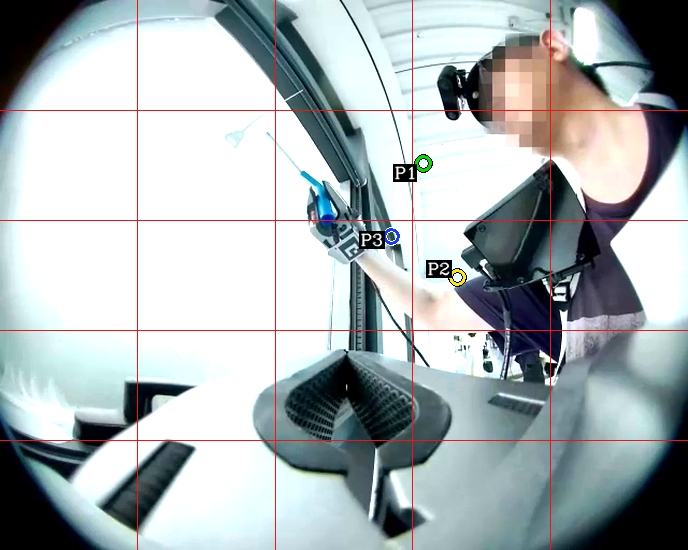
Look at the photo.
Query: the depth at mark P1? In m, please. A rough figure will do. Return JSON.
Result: {"estimate_m": 1.4}
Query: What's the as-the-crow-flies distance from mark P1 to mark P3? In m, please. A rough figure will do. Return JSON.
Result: {"estimate_m": 1.0}
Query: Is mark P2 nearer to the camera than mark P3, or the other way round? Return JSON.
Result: {"estimate": "mark P3"}
